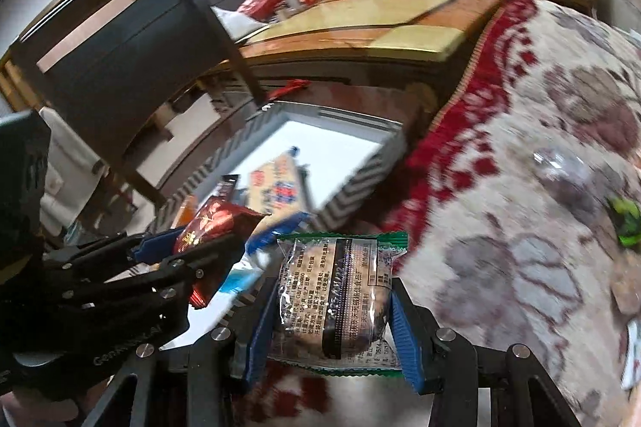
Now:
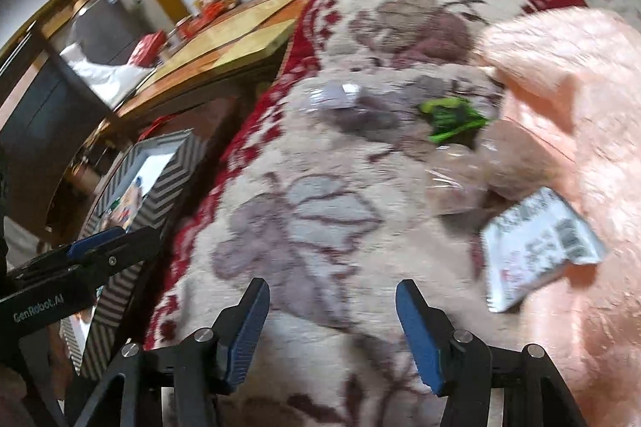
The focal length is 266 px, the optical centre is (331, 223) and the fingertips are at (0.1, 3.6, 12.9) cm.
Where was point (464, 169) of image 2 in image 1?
[638, 278]
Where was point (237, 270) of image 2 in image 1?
[470, 320]
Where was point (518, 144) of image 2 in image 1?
out of view
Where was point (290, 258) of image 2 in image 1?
[522, 320]
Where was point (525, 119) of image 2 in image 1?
out of view
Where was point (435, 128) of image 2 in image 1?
[623, 231]
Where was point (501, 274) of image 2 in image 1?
[634, 363]
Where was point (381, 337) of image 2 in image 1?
[572, 399]
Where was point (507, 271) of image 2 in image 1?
[639, 363]
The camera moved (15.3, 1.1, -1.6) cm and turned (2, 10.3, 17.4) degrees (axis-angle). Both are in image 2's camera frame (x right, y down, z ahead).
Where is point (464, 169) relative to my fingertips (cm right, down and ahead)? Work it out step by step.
Same point in image 1: (638, 278)
Lens distortion: too large to triangulate
Depth ≈ 15.9 cm
Right of the camera ≈ 8.9 cm
Down from the camera ≈ -3.6 cm
Offset = (right, down, depth) - fingertips = (8.9, -3.6, 15.9) - (0.1, 3.6, 12.9) = (8.8, -7.2, 3.0) cm
Between the fingers? no
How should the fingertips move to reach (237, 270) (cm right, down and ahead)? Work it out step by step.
Same point in image 1: (470, 320)
Lens distortion: too large to triangulate
Depth ≈ 18.5 cm
Right of the camera ≈ -6.9 cm
Down from the camera ≈ 3.5 cm
Offset = (right, down, depth) - fingertips = (-6.9, 3.5, 18.5) - (0.1, 3.6, 12.9) = (-7.0, -0.1, 5.6) cm
Between the fingers? no
